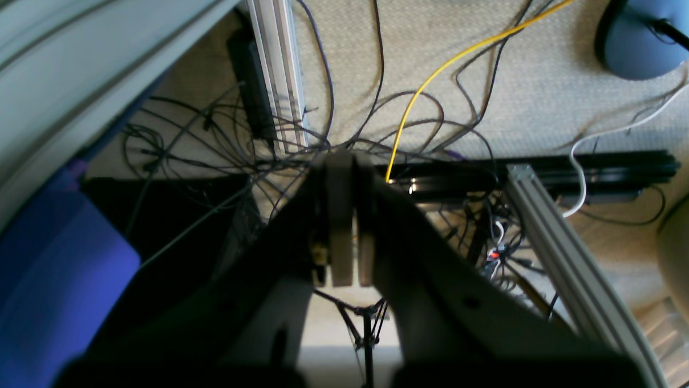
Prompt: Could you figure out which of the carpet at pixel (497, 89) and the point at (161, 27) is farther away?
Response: The carpet at pixel (497, 89).

